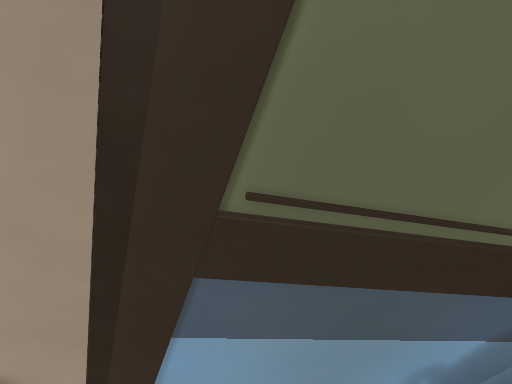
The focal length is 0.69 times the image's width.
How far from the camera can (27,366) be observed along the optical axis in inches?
14.99

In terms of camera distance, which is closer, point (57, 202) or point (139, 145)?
point (139, 145)

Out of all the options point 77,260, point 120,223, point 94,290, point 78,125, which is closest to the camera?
point 78,125

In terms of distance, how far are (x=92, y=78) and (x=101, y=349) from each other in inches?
11.97

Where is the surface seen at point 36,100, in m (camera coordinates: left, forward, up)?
(0.108, 0.181, 0.045)

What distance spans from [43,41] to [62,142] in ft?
0.182

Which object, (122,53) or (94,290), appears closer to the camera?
(122,53)

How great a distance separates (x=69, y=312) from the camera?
1.048 feet

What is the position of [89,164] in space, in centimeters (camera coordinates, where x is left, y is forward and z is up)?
(9.6, 21.2, 1.6)

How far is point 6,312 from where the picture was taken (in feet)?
1.006

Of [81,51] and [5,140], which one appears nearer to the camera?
[81,51]

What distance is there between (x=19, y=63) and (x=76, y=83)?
24 millimetres

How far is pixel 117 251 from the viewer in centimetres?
27.0

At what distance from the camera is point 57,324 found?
0.331m

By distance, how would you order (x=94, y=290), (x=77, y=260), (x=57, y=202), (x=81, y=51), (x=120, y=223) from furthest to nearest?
(x=94, y=290), (x=77, y=260), (x=120, y=223), (x=57, y=202), (x=81, y=51)

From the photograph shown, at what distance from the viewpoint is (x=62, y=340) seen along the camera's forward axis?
13.87 inches

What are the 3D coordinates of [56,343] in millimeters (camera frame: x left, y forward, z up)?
(193, 355, -146)

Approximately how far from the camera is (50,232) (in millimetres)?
247

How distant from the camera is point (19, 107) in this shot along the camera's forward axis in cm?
18.2

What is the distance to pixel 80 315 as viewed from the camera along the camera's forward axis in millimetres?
325

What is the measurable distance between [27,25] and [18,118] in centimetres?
5.0

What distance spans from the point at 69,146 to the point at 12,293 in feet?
0.534
